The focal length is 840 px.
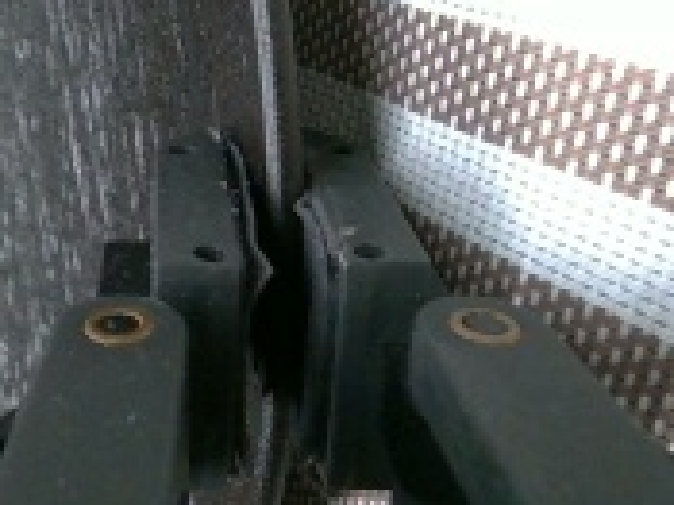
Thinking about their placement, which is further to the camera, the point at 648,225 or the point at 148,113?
the point at 148,113

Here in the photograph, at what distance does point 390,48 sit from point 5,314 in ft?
0.464

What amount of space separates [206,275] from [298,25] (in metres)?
0.040

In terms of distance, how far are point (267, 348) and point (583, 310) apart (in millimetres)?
31

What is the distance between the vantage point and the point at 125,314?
0.232 ft

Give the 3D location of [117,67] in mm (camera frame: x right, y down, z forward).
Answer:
(-37, -31, 137)

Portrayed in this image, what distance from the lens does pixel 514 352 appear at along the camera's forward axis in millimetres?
70

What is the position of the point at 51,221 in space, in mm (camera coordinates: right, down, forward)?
(-63, -7, 177)

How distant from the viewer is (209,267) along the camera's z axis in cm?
7.7

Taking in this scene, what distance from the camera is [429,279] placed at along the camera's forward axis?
7.8 cm

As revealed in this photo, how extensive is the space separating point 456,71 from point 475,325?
0.106ft

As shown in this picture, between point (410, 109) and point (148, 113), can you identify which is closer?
point (410, 109)

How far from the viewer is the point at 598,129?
0.266 feet

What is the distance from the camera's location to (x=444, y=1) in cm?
9.2

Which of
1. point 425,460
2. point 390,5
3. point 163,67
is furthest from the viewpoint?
point 163,67

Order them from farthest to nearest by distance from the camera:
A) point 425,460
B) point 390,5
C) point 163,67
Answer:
point 163,67 > point 390,5 > point 425,460

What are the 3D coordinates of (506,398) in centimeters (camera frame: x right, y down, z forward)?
(1.2, 1.1, 6.4)

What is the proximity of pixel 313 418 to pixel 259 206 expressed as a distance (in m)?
0.024

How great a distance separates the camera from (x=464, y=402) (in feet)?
0.209

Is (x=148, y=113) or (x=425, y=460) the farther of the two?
(x=148, y=113)

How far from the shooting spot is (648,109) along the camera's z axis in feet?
0.252

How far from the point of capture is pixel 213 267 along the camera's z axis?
0.252ft
